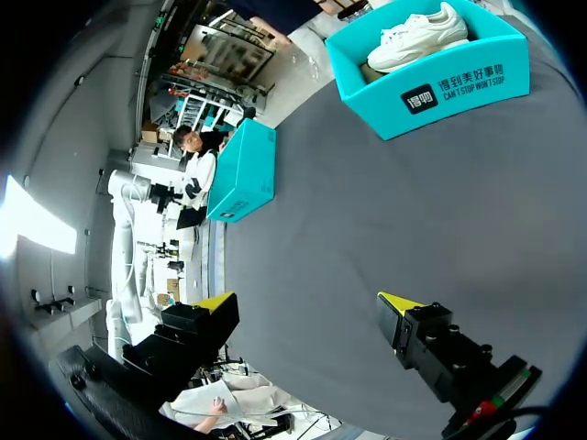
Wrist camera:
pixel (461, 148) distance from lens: 22.5 cm
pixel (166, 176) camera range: 376.0 cm
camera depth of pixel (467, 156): 21.8 cm
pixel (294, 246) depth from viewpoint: 50.9 cm
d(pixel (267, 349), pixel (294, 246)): 38.8 cm
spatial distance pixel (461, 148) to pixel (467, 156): 1.8 cm
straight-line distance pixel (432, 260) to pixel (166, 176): 528.2 cm
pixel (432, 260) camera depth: 25.5 cm
